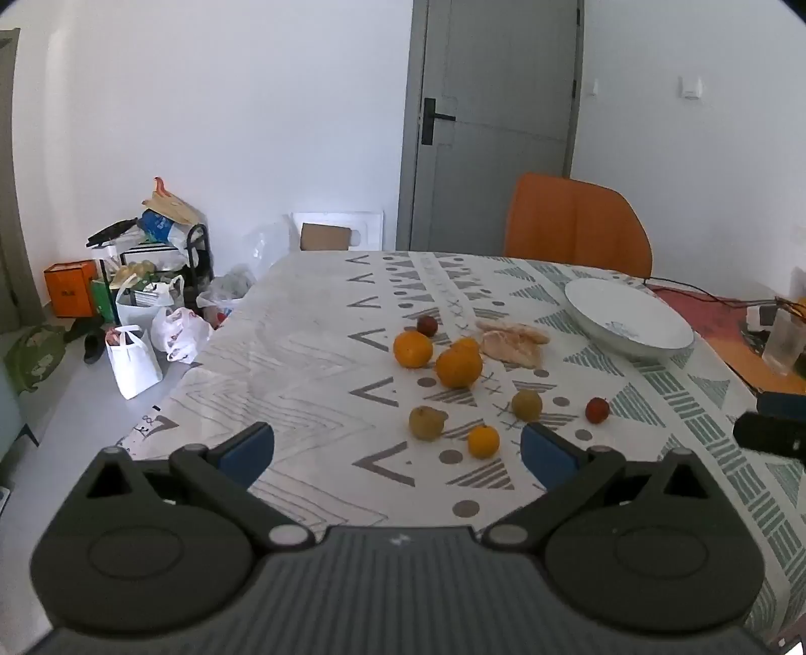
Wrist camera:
Q1. If a bug swapped left and right in a detector, which object would it wrongly call the left one, the small orange fruit located at (412, 348) or the red fruit located at (597, 410)?
A1. the red fruit

Q2. If the camera panned left, would the white plate located at (633, 321)'s distance from the centre of the view grow?
A2. yes

